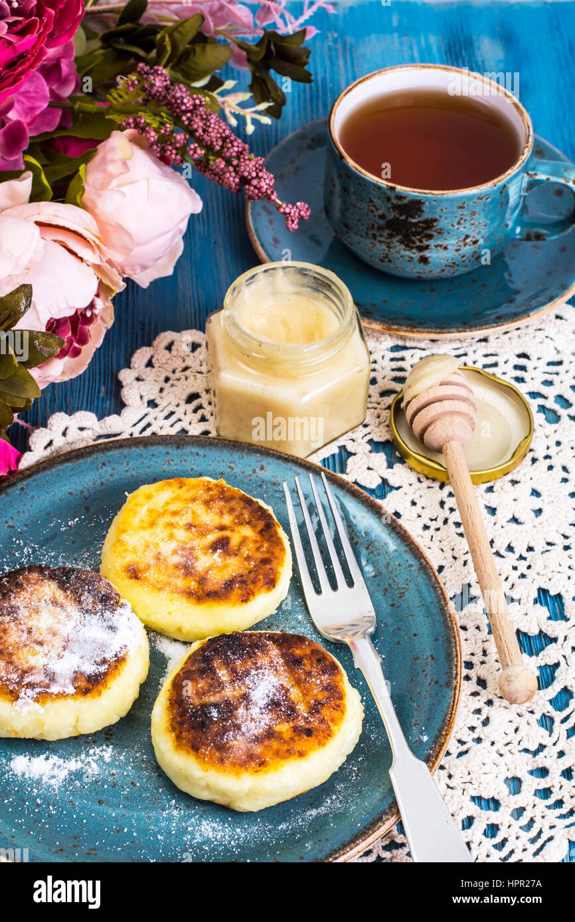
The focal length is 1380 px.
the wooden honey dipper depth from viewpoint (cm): 58.4
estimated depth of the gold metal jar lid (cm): 60.8
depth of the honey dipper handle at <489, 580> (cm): 54.4
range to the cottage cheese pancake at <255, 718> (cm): 48.0
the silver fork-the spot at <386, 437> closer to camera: silver fork
